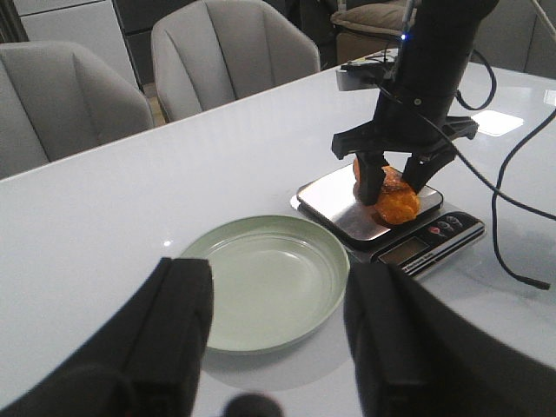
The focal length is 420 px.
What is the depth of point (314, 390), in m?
0.37
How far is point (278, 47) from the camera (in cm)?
123.9
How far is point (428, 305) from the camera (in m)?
0.09
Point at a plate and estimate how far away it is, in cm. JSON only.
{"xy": [281, 268], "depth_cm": 48.4}
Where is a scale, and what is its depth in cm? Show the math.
Position in the image: (413, 245)
Edge pixels: (293, 196), (467, 244)
Apparent size = sqrt((467 - 293)**2 + (244 - 196)**2) = 180 px
Actual size ~ 21.1 cm
Distance from the camera = focal length * actual size / apparent size = 420 * 21.1 / 180 = 49.2 cm
